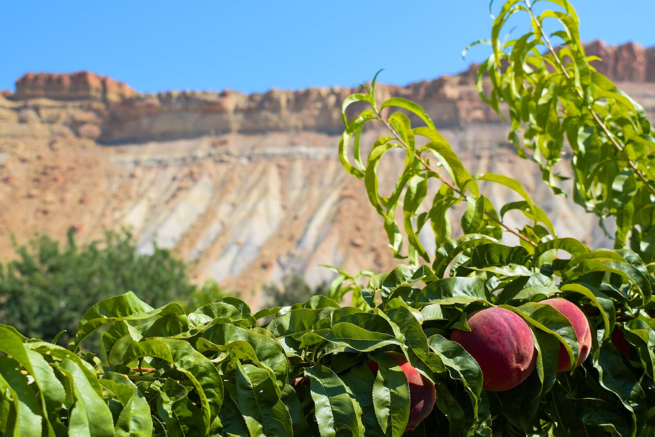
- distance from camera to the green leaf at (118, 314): 77.6 cm.
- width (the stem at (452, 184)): 0.4 cm.
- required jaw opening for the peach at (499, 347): 7.2 cm.
